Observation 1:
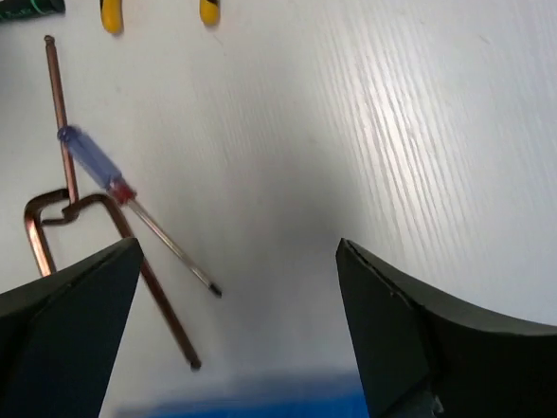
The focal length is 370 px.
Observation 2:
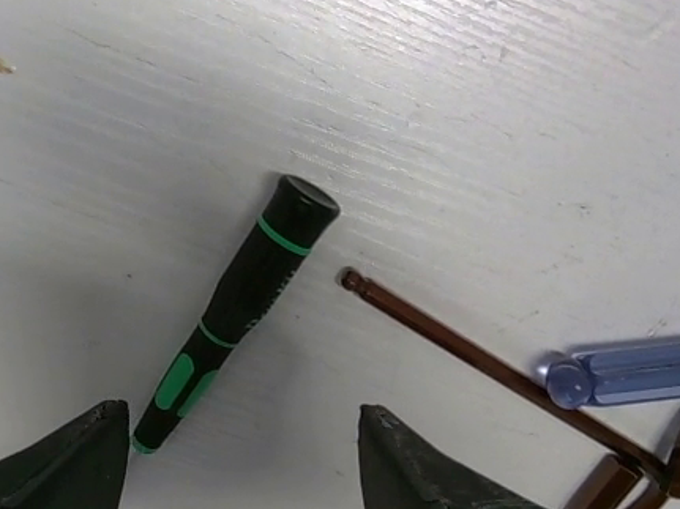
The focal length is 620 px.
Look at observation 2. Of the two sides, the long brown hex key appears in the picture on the right.
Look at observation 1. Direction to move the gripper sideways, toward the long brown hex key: left.
